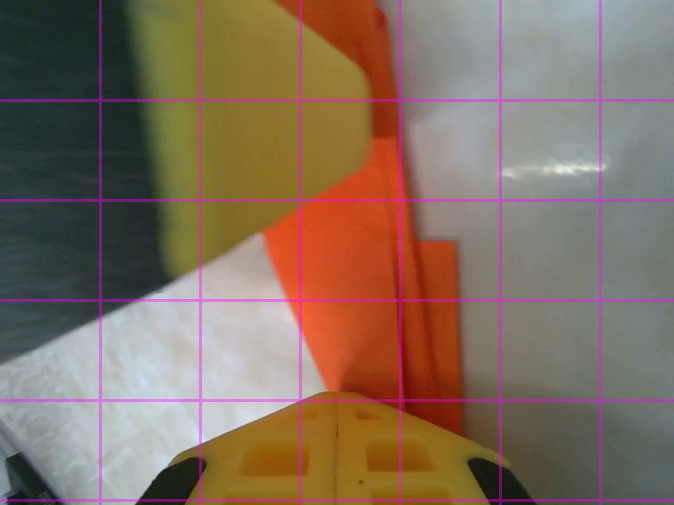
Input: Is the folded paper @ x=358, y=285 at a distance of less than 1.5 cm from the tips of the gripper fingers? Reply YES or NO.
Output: NO
